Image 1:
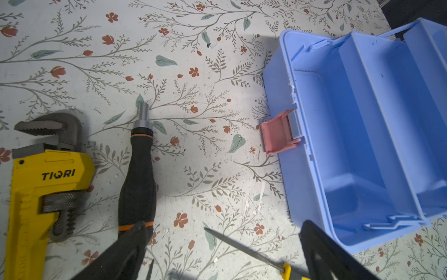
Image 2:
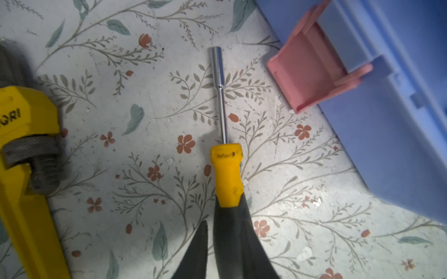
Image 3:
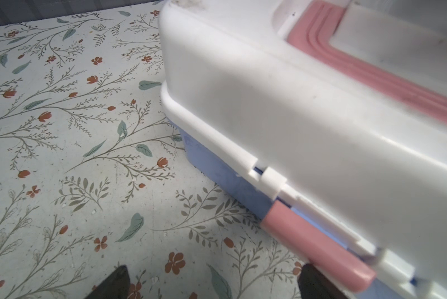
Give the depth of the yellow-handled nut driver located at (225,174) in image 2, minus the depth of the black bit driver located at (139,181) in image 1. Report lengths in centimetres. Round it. -5 cm
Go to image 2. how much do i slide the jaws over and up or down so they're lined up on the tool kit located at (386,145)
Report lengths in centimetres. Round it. Right: 10 cm / up: 4 cm
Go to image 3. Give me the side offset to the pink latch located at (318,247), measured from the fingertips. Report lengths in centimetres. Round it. Right: 5 cm
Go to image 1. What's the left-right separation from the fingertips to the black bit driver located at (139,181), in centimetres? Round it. Left: 9 cm
